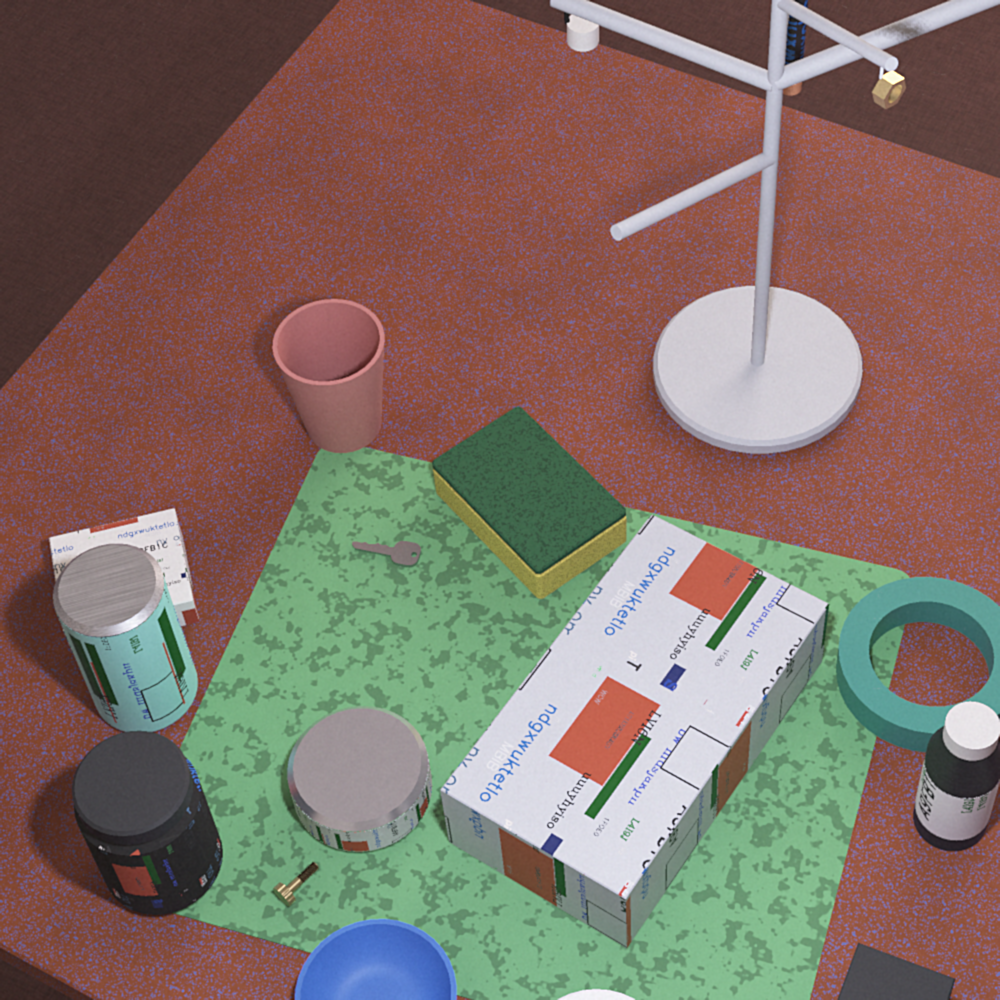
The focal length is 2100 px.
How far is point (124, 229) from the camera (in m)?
2.443
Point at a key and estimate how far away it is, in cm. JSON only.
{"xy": [395, 552], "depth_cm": 138.4}
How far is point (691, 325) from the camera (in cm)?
147.0
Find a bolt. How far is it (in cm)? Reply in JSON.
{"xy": [294, 885], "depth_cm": 123.9}
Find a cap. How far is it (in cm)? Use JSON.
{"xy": [582, 34], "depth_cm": 128.9}
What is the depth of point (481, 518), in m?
1.365
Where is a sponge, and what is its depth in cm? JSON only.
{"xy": [530, 501], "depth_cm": 136.2}
